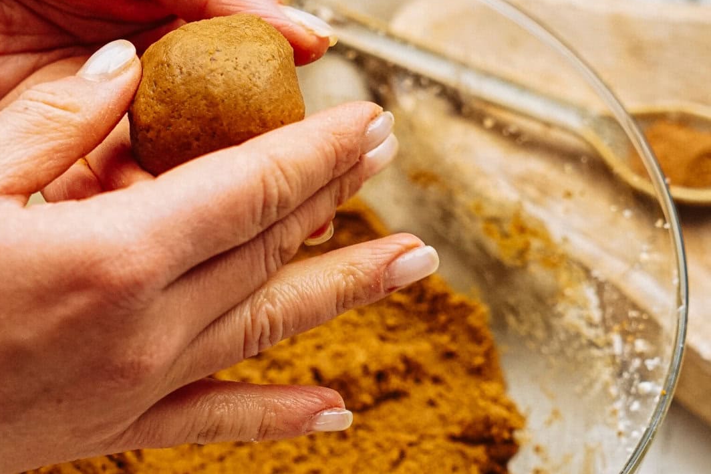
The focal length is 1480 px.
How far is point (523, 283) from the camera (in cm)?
43.6
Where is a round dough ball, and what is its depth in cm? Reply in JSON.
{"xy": [212, 90], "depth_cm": 32.3}
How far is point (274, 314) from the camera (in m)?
0.329
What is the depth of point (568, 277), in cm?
42.8
